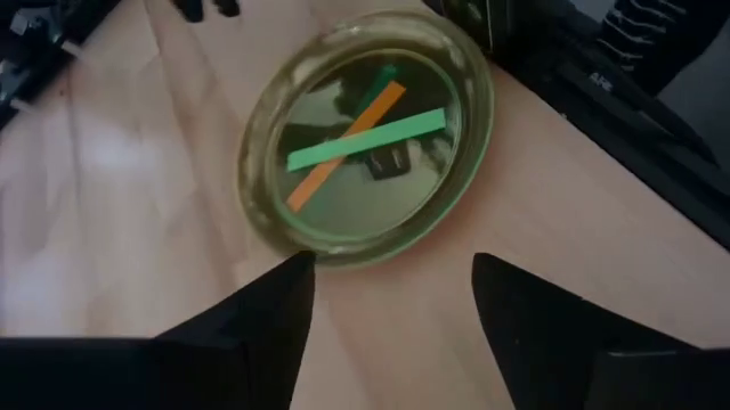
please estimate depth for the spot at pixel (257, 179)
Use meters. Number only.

0.251

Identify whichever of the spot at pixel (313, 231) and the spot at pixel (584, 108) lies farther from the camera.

spot at pixel (313, 231)

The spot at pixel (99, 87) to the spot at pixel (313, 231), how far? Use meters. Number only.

0.409

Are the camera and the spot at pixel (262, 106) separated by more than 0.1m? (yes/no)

yes

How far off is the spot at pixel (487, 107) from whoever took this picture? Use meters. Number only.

0.191

